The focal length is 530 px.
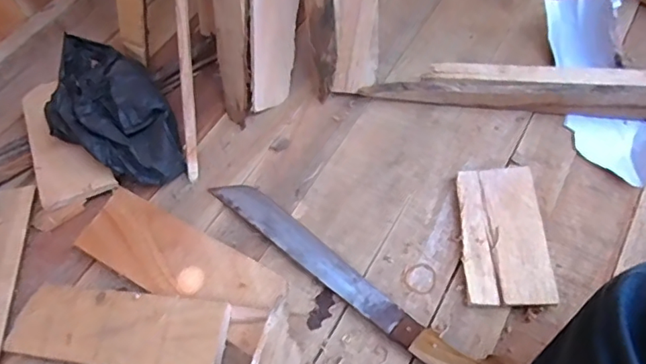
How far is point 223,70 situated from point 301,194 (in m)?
0.220

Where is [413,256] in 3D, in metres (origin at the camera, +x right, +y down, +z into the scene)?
(0.110, 0.091, 0.648)

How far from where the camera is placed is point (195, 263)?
25.55 inches

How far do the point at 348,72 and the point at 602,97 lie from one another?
34.3cm

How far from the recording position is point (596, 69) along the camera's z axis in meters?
0.733

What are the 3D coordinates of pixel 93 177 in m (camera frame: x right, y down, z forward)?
(-0.306, -0.006, 0.711)

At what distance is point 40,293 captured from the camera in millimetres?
637

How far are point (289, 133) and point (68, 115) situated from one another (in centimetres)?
29.6

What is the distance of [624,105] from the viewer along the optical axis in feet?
2.335

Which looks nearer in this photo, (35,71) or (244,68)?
(244,68)

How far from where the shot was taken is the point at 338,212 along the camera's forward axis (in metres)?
0.691

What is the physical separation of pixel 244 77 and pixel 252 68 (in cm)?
1.7

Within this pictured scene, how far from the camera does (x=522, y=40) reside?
844 mm

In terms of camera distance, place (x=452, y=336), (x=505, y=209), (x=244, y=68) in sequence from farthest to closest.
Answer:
(x=244, y=68), (x=505, y=209), (x=452, y=336)

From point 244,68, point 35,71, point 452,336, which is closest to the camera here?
point 452,336

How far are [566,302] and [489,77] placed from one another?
0.315 meters

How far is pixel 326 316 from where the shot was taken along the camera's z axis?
24.33 inches

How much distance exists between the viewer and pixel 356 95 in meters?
0.791

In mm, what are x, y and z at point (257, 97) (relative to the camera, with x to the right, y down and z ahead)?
(-94, -123, 770)

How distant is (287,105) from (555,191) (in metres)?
0.392

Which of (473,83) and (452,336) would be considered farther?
(473,83)

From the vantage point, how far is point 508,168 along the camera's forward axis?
688 mm
